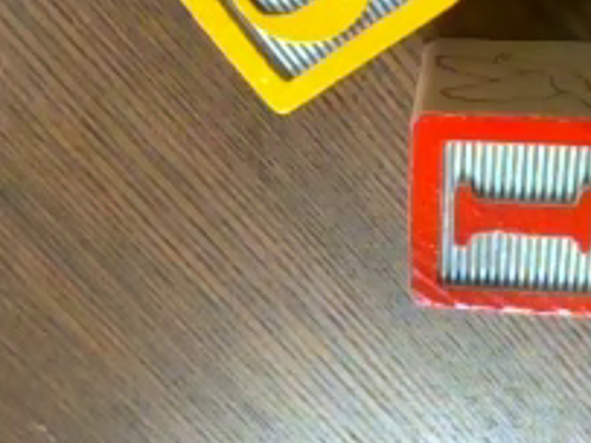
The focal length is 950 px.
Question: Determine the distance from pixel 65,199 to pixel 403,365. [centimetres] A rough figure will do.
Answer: about 7 centimetres

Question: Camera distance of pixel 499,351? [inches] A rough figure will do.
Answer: about 7 inches

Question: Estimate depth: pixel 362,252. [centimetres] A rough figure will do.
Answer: about 17 centimetres

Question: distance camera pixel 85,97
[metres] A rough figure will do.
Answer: about 0.16 metres

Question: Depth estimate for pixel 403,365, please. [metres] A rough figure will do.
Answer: about 0.18 metres

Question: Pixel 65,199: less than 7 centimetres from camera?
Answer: no

